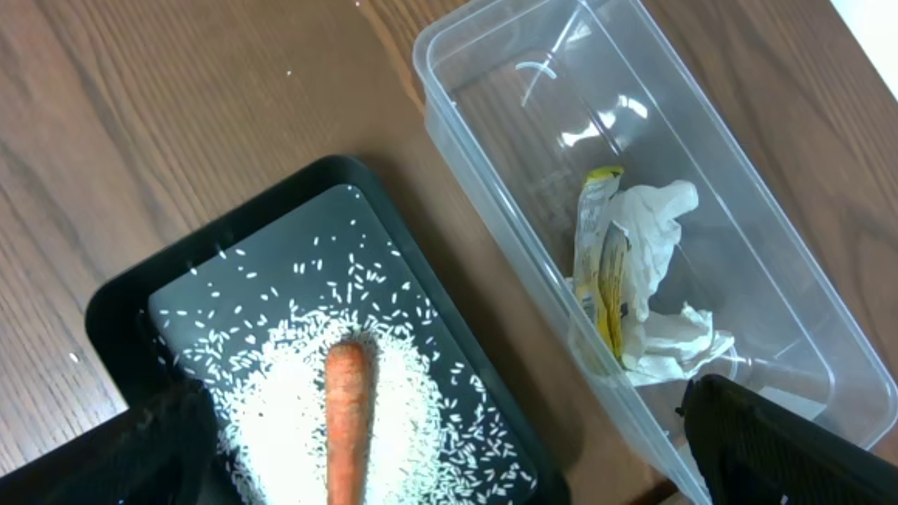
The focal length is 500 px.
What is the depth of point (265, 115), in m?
0.35
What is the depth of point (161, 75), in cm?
34.6
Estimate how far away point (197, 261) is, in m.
0.32
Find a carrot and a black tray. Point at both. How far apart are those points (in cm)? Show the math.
Carrot: pixel (347, 372), depth ≈ 31.1 cm
Black tray: pixel (124, 326), depth ≈ 31.4 cm
Offset across the image ≈ 14.4 cm
Depth offset = 31.4 − 31.1 = 0.3 cm
Total distance = √(offset across the image² + depth offset²) = √(14.4² + 0.3²) = 14.4 cm
